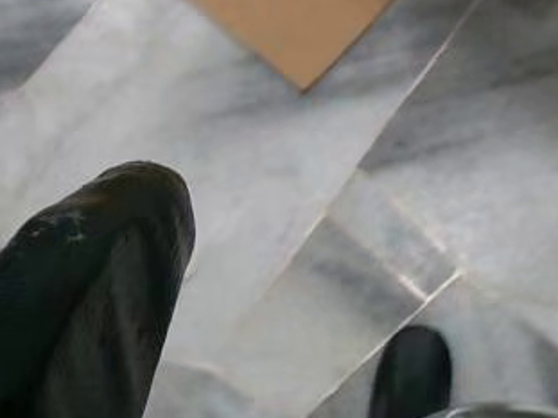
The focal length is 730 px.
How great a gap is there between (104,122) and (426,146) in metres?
0.31

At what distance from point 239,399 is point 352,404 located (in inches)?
4.00

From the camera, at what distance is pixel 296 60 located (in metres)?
0.71

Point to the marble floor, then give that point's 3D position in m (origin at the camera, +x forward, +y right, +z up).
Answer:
(548, 142), at (0.674, 0.259, 0.063)

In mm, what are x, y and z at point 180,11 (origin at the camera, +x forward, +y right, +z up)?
(733, -98, 197)

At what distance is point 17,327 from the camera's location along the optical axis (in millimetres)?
65

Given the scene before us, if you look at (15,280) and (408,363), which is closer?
(15,280)

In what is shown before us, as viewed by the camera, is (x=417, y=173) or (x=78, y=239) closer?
(x=78, y=239)

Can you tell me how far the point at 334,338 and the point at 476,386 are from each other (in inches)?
5.31

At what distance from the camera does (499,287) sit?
65.9 cm

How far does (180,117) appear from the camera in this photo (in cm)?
71.7

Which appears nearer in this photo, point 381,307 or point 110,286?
point 110,286

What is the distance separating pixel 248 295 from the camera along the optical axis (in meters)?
0.69

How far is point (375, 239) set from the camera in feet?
2.23

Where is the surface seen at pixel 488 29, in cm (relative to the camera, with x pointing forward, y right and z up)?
(69.6, 20.8, 17.8)

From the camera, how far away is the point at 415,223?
67.6 centimetres

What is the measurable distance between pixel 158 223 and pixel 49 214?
13 millimetres

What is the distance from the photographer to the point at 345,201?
68.6cm
